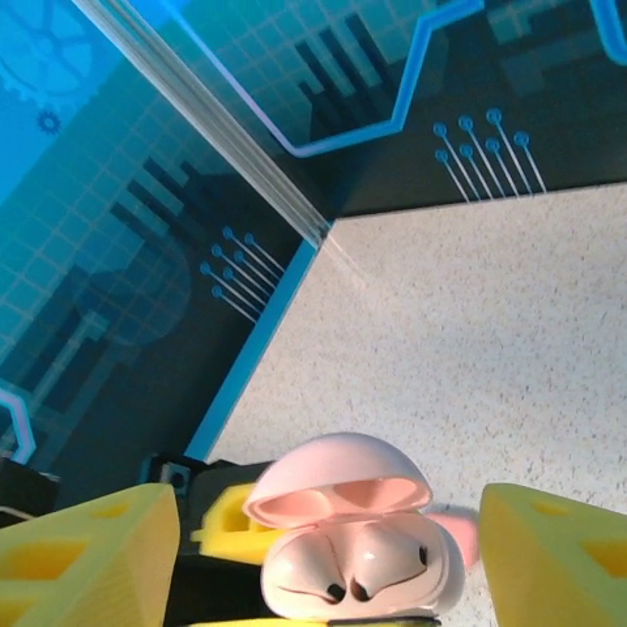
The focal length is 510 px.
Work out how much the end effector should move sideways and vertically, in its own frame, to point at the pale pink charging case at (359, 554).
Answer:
0.008 m to the right, 0.027 m down.
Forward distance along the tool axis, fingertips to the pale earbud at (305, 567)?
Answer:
0.013 m.
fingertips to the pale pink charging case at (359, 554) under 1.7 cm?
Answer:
No.
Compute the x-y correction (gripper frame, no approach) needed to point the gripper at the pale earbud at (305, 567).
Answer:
0.005 m to the left, 0.032 m down.
